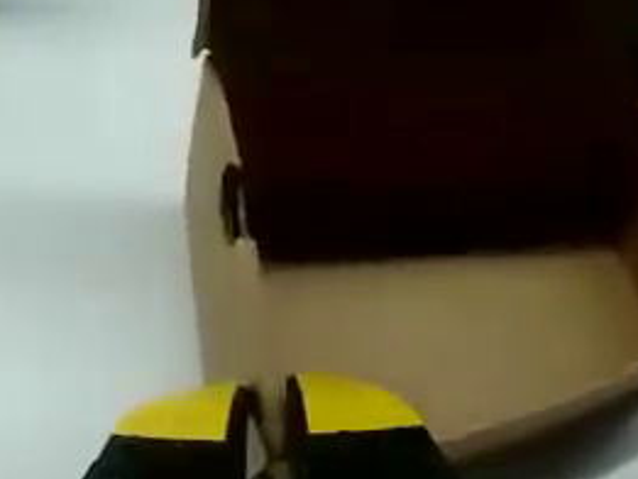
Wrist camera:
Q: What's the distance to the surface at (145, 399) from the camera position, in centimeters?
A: 18.9
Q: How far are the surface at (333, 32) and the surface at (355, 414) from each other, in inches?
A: 5.9
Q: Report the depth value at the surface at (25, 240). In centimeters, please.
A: 21.3
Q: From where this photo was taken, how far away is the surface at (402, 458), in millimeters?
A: 85
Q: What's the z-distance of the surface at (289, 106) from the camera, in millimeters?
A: 212
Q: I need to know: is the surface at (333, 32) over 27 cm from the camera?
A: No.
